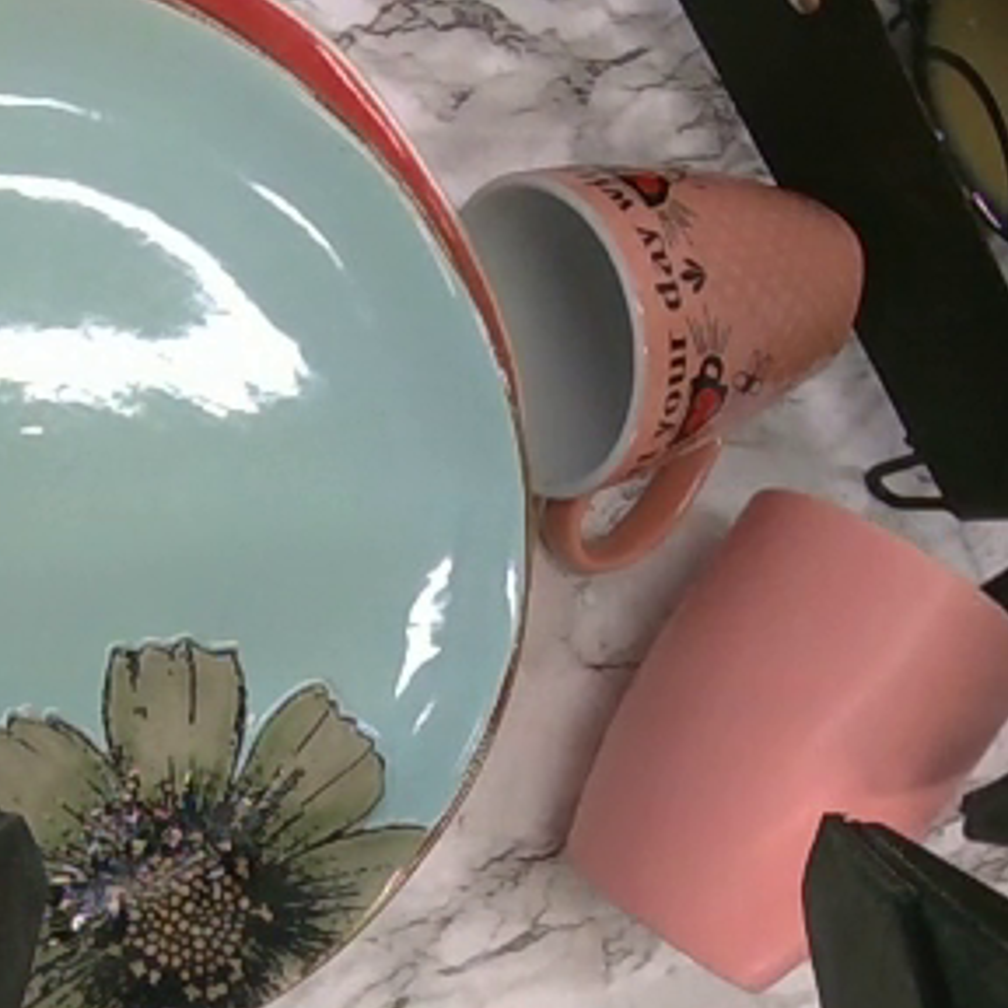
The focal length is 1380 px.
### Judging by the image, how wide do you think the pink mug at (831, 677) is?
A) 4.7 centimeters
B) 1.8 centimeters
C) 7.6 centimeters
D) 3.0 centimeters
C) 7.6 centimeters

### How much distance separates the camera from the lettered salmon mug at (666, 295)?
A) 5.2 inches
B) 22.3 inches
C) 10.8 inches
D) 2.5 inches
C) 10.8 inches

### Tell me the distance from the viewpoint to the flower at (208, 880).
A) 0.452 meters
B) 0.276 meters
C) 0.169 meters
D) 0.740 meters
B) 0.276 meters

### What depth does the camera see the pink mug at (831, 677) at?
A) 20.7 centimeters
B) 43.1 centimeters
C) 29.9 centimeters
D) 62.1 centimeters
C) 29.9 centimeters

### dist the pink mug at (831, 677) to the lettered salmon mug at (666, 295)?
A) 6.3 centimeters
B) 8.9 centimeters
B) 8.9 centimeters

